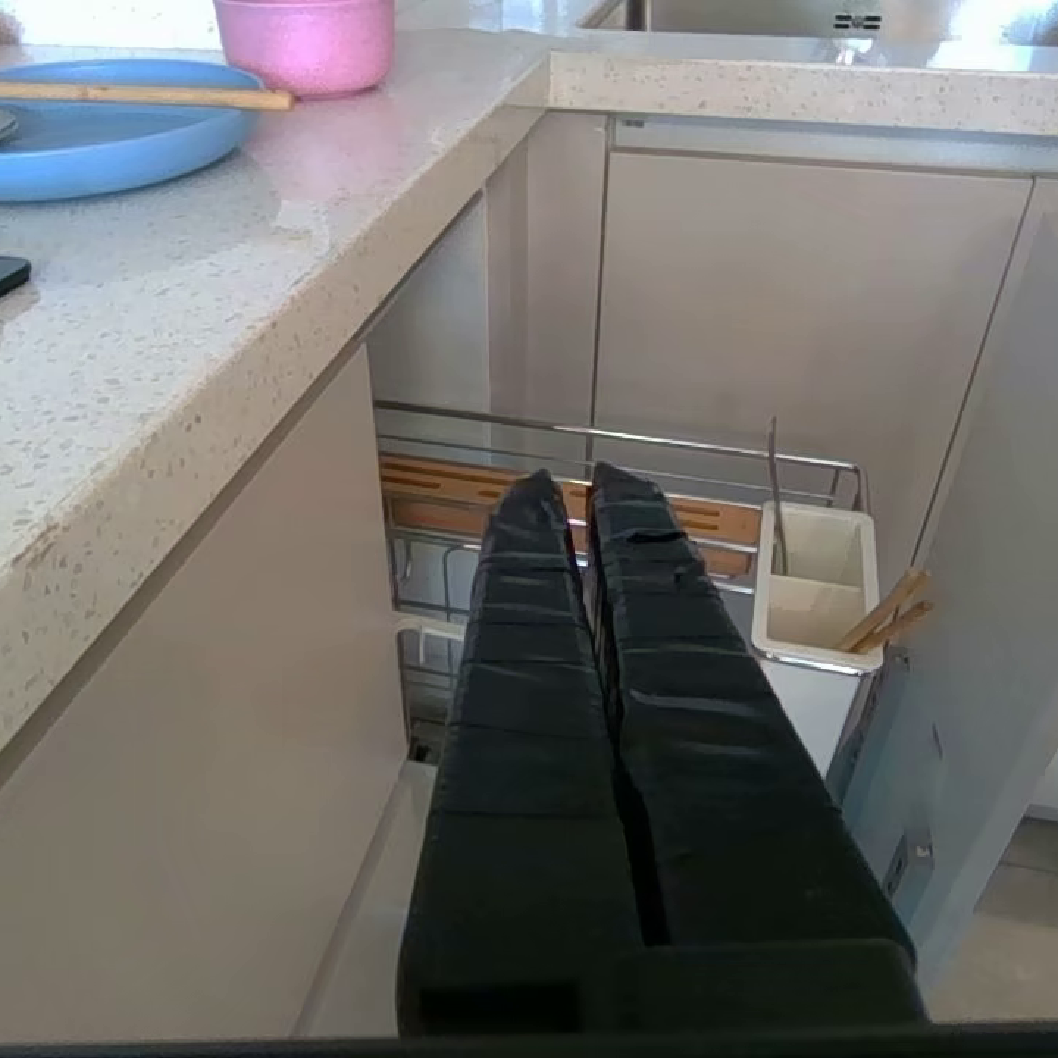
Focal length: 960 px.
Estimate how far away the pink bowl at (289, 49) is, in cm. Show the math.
Physical size: about 10.2 cm
Opposite edges: (224, 49), (393, 49)
Apparent size = 393 - 224 = 169 px
Depth = focal length * physical size / apparent size = 960 * 10.2 / 169 = 57.9 cm
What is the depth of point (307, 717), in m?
0.489
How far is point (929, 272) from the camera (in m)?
0.739
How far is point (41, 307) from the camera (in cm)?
33.7
